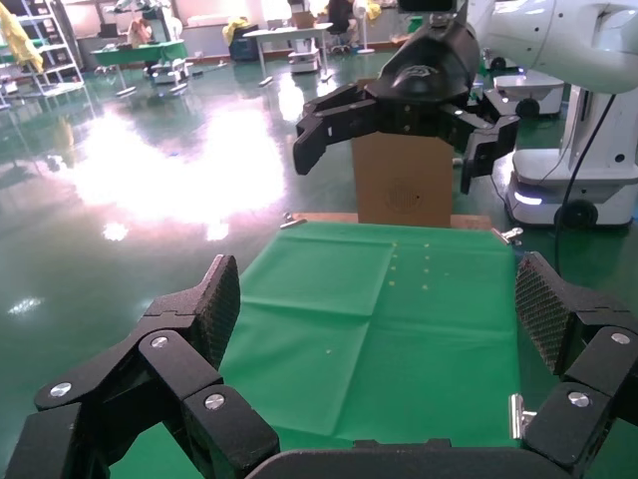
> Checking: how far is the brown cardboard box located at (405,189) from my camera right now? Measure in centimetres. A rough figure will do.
175
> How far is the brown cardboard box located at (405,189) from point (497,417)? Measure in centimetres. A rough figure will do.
125
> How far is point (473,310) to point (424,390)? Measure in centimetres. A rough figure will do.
22
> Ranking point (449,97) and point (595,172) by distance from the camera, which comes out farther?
point (595,172)
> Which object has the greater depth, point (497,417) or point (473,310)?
point (473,310)
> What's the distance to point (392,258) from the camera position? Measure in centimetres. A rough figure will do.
95
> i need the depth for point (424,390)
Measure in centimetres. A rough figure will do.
64
